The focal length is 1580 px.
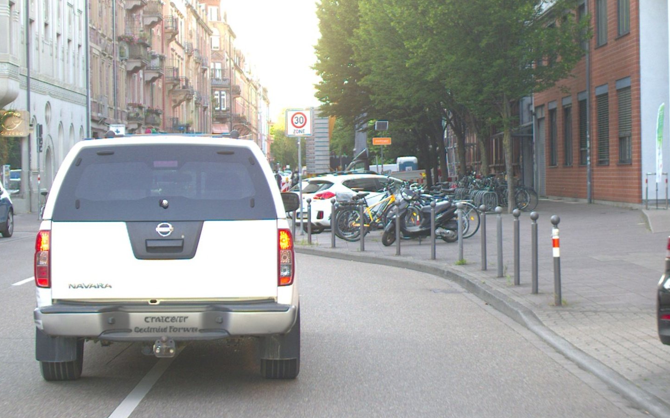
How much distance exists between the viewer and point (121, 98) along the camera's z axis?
255 feet

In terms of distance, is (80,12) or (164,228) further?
(80,12)

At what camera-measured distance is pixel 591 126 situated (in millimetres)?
55026

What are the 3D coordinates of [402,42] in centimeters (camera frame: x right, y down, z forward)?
(232, -573, 5470)

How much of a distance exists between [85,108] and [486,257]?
46264 mm

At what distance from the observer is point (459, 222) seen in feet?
98.9

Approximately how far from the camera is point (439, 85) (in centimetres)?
5265

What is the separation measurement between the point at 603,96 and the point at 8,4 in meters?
19.8

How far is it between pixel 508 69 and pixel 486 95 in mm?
1769

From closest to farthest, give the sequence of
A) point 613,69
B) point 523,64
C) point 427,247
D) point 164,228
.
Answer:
1. point 164,228
2. point 427,247
3. point 523,64
4. point 613,69

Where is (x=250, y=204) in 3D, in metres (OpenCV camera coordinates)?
(-0.62, -0.03, 11.60)

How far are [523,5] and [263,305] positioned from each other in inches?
1505

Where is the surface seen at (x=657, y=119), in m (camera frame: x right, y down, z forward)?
(9.09, -2.50, 44.52)

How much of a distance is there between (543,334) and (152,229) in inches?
241

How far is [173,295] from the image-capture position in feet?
33.4

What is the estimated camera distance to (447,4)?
44.6 metres

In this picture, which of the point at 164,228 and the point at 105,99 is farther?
the point at 105,99

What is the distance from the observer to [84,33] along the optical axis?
70.0 meters

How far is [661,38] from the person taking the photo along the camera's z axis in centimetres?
4447

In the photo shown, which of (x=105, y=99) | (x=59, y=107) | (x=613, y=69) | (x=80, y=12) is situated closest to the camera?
(x=613, y=69)

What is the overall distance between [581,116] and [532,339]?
44.7 metres

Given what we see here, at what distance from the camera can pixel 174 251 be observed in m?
10.2

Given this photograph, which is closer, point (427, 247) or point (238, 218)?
point (238, 218)
